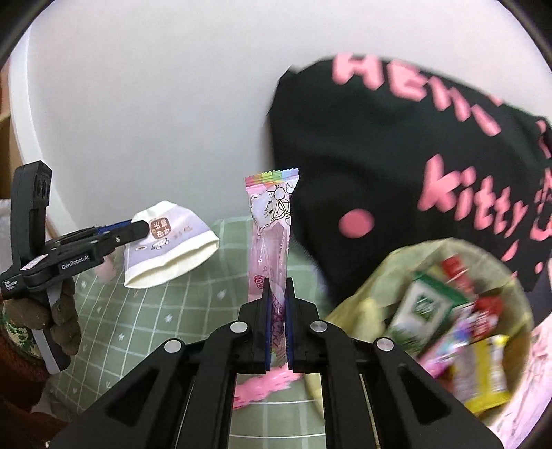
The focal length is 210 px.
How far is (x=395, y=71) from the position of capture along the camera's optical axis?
18.0 cm

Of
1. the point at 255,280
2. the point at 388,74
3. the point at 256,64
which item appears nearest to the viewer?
the point at 255,280

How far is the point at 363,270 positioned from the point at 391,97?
0.724 feet

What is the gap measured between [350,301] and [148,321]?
324 millimetres

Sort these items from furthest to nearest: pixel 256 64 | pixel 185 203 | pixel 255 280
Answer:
pixel 185 203 > pixel 256 64 > pixel 255 280

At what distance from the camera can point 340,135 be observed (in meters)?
0.21

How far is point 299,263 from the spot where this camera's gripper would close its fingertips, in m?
0.17

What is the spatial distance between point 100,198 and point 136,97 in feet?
0.74

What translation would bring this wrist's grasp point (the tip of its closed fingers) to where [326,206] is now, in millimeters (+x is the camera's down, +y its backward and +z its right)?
(-66, -116, 58)

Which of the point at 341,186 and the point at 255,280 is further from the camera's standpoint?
the point at 341,186

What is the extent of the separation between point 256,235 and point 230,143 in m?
0.22

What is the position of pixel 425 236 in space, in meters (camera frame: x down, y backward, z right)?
(0.007, -0.220, 0.186)

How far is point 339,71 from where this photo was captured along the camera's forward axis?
0.627 ft

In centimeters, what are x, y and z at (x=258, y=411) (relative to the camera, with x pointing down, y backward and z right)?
(21.9, -19.3, -2.1)

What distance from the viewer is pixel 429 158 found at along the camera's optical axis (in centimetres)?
18.7

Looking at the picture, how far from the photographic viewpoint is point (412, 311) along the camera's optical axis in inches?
6.77

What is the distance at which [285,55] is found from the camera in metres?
0.21

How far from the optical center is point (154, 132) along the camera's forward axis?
0.27m

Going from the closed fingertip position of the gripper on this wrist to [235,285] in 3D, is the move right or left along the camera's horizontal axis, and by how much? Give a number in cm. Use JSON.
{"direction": "left", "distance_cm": 6.2}

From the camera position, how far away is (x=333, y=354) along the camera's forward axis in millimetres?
61

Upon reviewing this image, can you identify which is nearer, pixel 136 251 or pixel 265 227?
pixel 265 227

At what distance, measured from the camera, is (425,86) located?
173 millimetres

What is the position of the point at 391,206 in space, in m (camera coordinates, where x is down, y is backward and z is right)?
(-0.028, -0.218, 0.131)

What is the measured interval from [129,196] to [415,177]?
455 millimetres

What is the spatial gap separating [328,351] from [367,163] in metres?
0.20

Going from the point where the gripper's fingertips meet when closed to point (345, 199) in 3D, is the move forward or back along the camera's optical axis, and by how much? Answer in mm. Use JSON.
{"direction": "forward", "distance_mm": 104}

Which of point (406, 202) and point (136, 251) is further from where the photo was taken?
point (406, 202)
